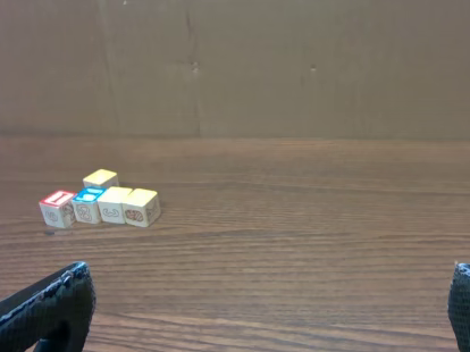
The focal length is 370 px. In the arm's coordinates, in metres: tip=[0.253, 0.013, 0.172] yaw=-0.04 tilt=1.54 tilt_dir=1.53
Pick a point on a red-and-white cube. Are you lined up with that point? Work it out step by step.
Red-and-white cube: at (57, 208)
Going straight down, the gripper lands: below the image
Offset right in the image ~ -0.245 m
Offset up in the image ~ 0.267 m
Image right, in the arm's axes = (cos(yaw), sin(yaw)) = (cos(-0.04), sin(-0.04)) = (0.999, -0.040)
Image up, in the arm's axes = (-sin(yaw), cos(yaw)) = (0.040, 0.999)
Move = offset right * image right + offset up * image up = -0.245 * (0.999, -0.040) + 0.267 * (0.040, 0.999) = (-0.234, 0.277) m
Target = tip + move = (0.253, 0.013) + (-0.234, 0.277) = (0.019, 0.290) m
Length of the move = sqrt((-0.234)**2 + 0.277**2) = 0.363 m
Lined up (within 0.02 m)? 0.363 >= 0.02, so no
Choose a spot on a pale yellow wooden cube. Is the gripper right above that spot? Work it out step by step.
Pale yellow wooden cube: at (142, 208)
Going straight down, the gripper lands: below the image
Offset right in the image ~ -0.148 m
Offset up in the image ~ 0.266 m
Image right, in the arm's axes = (cos(yaw), sin(yaw)) = (cos(-0.04), sin(-0.04)) = (0.999, -0.040)
Image up, in the arm's axes = (-sin(yaw), cos(yaw)) = (0.040, 0.999)
Move = offset right * image right + offset up * image up = -0.148 * (0.999, -0.040) + 0.266 * (0.040, 0.999) = (-0.137, 0.272) m
Target = tip + move = (0.253, 0.013) + (-0.137, 0.272) = (0.116, 0.285) m
Length of the move = sqrt((-0.137)**2 + 0.272**2) = 0.305 m
Lined up (within 0.02 m)? 0.305 >= 0.02, so no
